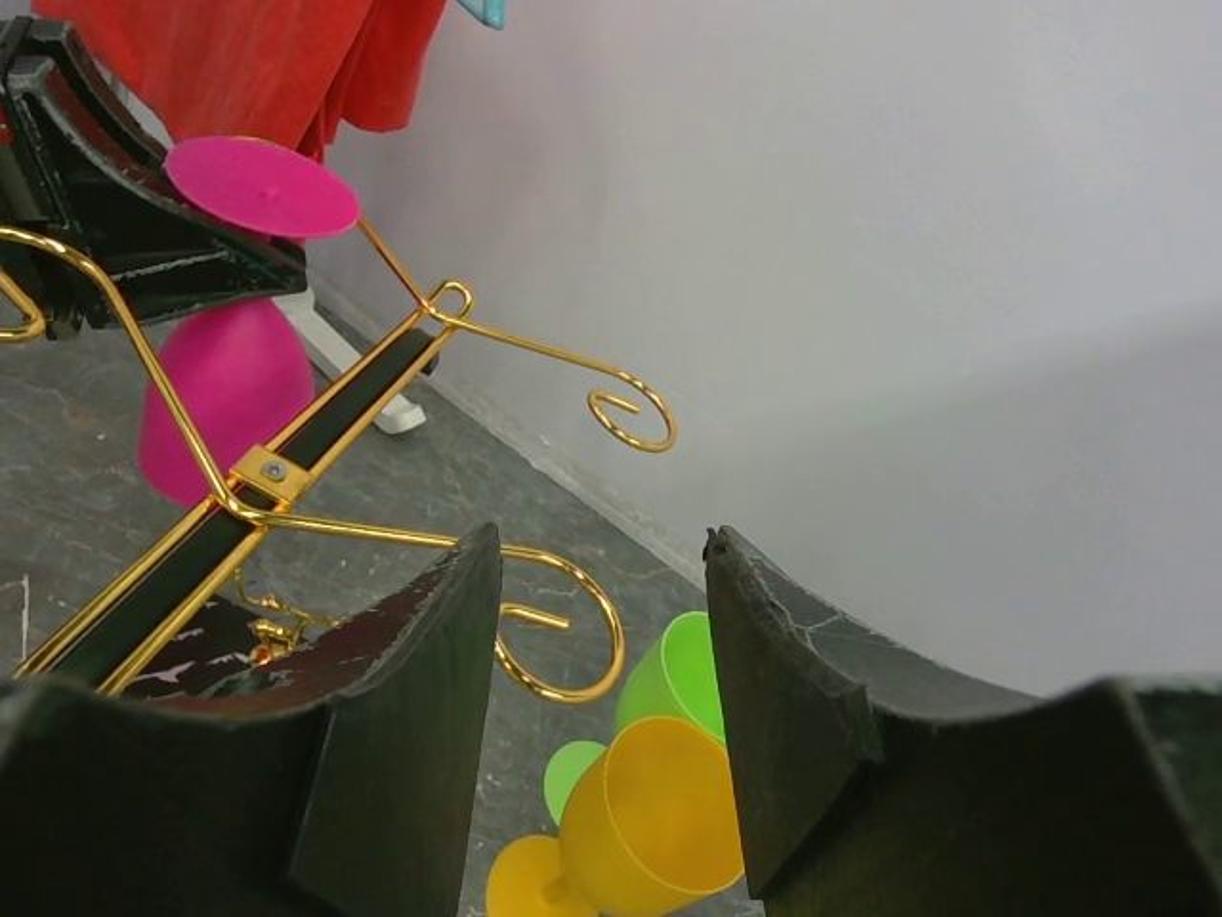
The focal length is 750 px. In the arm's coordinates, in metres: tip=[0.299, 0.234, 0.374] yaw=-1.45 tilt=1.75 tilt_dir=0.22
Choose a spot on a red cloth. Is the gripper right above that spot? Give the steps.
Red cloth: at (277, 71)
Spot straight below the gripper: below the picture
Gap right in the picture ≈ -0.165 m
Gap up in the picture ≈ 0.335 m
Picture right, in the arm's axes = (cos(yaw), sin(yaw)) = (cos(-1.45), sin(-1.45)) = (0.121, -0.993)
Picture up, in the arm's axes = (-sin(yaw), cos(yaw)) = (0.993, 0.121)
Move = gap right * picture right + gap up * picture up = -0.165 * (0.121, -0.993) + 0.335 * (0.993, 0.121) = (0.313, 0.204) m
New position = tip + move = (0.299, 0.234) + (0.313, 0.204) = (0.612, 0.438) m
Length of the move = sqrt(0.313^2 + 0.204^2) = 0.374 m
Lined up (within 0.02 m)? 0.374 >= 0.02, so no
